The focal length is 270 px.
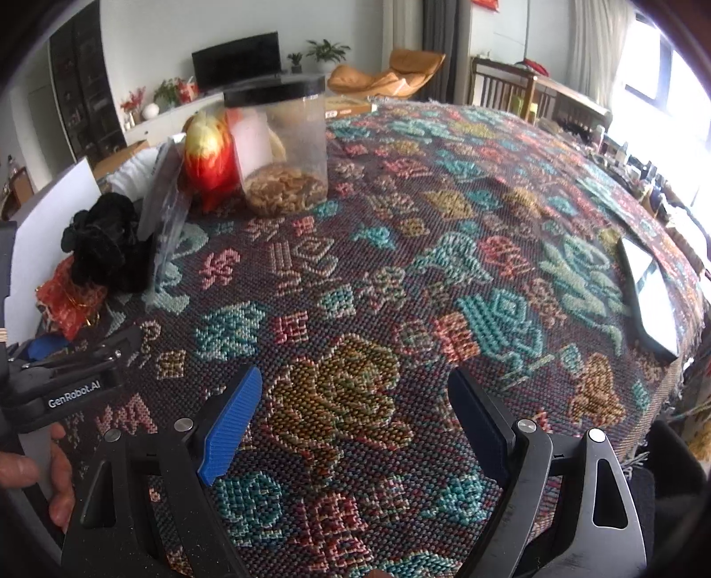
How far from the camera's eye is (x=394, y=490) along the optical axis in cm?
10.4

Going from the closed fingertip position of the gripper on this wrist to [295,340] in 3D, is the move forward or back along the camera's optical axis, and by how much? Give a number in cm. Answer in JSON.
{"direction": "forward", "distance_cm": 3.2}

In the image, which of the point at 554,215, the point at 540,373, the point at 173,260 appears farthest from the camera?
the point at 554,215

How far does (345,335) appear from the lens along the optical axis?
0.535 ft

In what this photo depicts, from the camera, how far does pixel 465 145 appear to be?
1.191 ft

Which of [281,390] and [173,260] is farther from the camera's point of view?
[173,260]

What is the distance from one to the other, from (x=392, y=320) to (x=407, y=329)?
0.01m

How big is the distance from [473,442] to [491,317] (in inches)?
4.12

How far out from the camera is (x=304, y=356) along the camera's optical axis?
0.507 feet

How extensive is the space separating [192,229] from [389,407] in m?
0.25

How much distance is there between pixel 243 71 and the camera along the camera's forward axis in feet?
6.25

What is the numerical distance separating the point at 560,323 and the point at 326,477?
18.6 centimetres

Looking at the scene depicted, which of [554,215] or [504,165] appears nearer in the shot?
[554,215]

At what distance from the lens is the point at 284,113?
0.17 m

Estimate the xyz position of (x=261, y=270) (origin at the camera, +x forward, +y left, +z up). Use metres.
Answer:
(0.200, 0.068, 0.018)

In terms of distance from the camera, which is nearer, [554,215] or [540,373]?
[540,373]

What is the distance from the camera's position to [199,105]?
193.4 centimetres

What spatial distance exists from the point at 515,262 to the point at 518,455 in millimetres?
181

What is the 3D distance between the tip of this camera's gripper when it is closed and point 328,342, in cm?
3.5

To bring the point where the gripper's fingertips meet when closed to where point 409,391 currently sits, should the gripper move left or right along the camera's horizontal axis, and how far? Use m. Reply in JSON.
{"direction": "right", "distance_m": 0.030}

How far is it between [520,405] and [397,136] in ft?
1.32

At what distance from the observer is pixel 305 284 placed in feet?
0.62

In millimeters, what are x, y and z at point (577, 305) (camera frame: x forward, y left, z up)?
(169, -184, -8)

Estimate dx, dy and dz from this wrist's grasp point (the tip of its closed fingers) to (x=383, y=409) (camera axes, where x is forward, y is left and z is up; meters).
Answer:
(0.003, -0.015, -0.022)

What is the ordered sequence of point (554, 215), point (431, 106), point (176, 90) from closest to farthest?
point (554, 215) < point (431, 106) < point (176, 90)

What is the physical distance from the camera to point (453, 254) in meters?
0.21

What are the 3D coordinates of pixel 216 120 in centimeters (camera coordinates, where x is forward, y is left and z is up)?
(16.3, 10.5, 13.6)
